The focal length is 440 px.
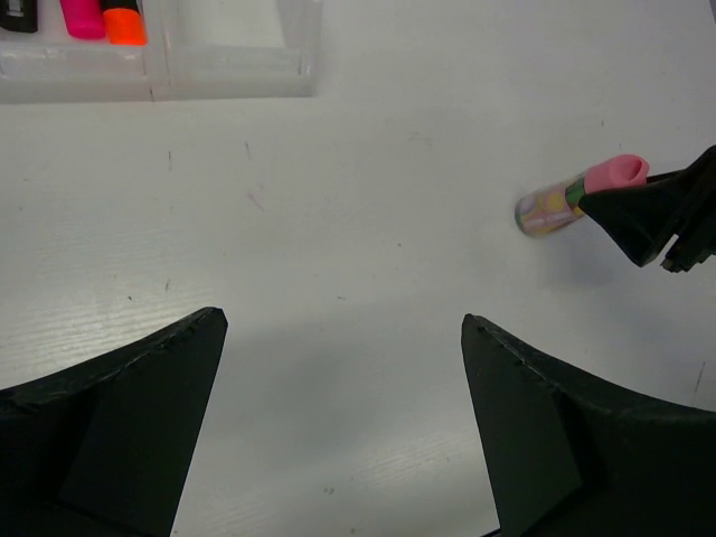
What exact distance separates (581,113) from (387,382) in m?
0.406

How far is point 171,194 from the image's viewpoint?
1.160ft

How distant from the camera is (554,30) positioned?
21.22 inches

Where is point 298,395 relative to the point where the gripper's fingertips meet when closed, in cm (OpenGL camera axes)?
(-4.4, -8.5, -21.5)

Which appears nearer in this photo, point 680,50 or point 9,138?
point 9,138

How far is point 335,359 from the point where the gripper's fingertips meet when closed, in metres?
0.238

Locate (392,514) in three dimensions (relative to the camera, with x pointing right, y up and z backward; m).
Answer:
(0.029, -0.208, -0.376)

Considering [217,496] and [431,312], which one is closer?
[217,496]

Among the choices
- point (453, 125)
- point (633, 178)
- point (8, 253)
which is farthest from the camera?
point (453, 125)

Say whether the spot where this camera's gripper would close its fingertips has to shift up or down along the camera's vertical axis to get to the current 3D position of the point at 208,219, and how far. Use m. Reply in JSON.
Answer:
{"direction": "up", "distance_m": 0.060}

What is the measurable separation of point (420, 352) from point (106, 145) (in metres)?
0.315

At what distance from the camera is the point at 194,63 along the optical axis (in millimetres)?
340

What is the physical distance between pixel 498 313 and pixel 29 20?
0.466 m

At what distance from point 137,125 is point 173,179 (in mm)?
52

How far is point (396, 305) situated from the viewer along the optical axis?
40.7 centimetres

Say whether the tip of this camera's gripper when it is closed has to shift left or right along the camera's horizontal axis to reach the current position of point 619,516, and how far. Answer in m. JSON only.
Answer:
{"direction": "right", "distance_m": 0.045}

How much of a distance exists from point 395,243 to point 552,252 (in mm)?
189

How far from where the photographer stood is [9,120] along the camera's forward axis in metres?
0.322

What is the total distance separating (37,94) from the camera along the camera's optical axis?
1.072 feet

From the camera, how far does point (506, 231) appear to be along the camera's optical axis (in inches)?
18.27

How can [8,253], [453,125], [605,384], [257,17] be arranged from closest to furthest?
[605,384]
[8,253]
[257,17]
[453,125]

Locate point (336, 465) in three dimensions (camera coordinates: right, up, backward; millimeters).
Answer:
(-18, -162, -366)

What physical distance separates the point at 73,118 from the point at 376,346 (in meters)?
0.307

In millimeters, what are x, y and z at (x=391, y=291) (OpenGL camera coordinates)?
(30, -17, -408)

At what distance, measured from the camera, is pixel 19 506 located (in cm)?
6.6

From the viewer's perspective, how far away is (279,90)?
1.309ft
